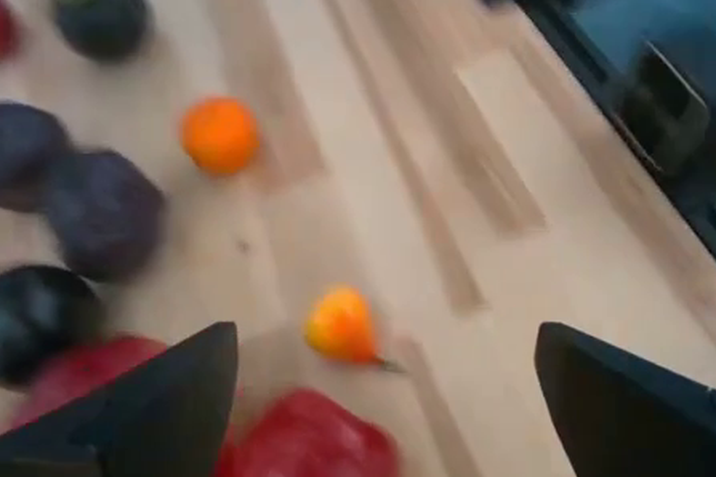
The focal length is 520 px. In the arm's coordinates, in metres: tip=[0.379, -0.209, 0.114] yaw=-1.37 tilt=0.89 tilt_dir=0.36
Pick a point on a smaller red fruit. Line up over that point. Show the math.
Smaller red fruit: pixel (306, 458)
Where the gripper would land: (434, 446)
Offset right in the picture ≈ -0.037 m
Offset up in the picture ≈ -0.012 m
Picture right, in the arm's axes = (cos(yaw), sin(yaw)) = (cos(-1.37), sin(-1.37)) = (0.199, -0.980)
Picture up, in the arm's axes = (-sin(yaw), cos(yaw)) = (0.980, 0.199)
Move = offset right × picture right + offset up × picture up = -0.037 × (0.199, -0.980) + (-0.012) × (0.980, 0.199) = (-0.019, 0.034) m
New position = tip + move = (0.379, -0.209) + (-0.019, 0.034) = (0.360, -0.175) m
Distance to move = √((-0.019)² + 0.034²) = 0.039 m
Lined up before moving (within 0.02 m)? 0.039 ≥ 0.02, so no
